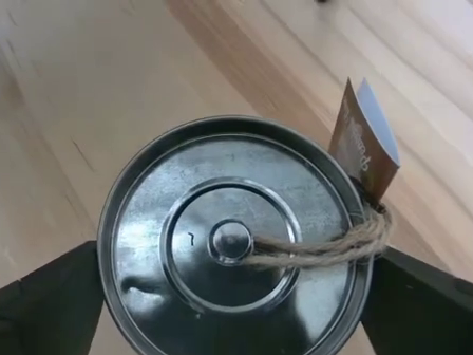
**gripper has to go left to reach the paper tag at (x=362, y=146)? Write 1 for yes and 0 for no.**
0

